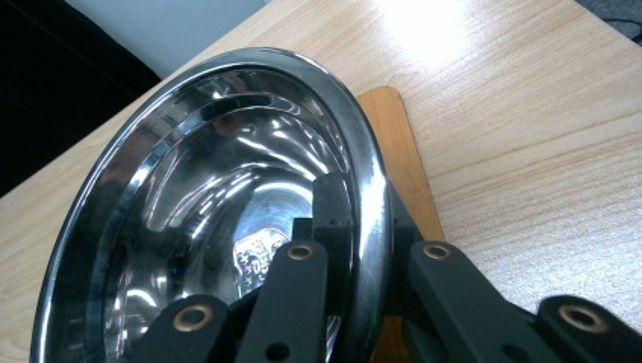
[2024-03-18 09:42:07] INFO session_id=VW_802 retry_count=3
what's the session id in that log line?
the session id is VW_802.
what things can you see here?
a shiny metal bowl, a wooden board and black gripper fingers over a table.
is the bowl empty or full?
it looks empty
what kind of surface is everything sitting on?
a light wood-grain table
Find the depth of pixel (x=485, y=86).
5.5 in
